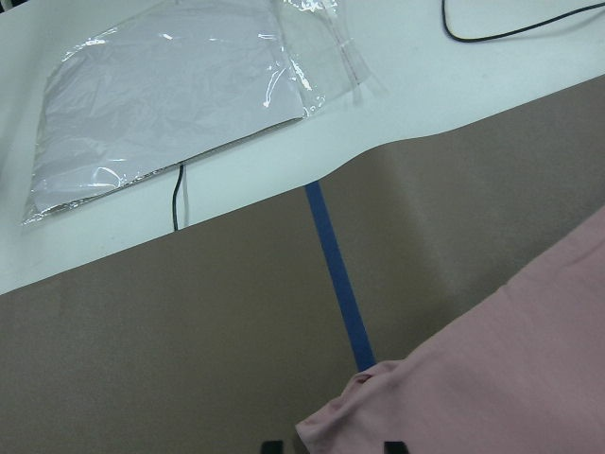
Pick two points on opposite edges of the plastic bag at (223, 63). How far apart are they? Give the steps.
Actual size ≈ 41.3 cm
Edges: (38, 136), (336, 19)
Size in the image = √((336 − 38)² + (136 − 19)²) = 320 px
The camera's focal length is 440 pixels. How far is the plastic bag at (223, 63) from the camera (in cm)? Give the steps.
Distance from the camera = focal length × actual size / size in the image = 440 × 41.3 / 320 = 56.8 cm
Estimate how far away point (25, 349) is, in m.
0.298
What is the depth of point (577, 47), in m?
0.417
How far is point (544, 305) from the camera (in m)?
0.222
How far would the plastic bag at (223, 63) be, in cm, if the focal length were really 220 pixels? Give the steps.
Distance from the camera = focal length × actual size / size in the image = 220 × 41.3 / 320 = 28.4 cm
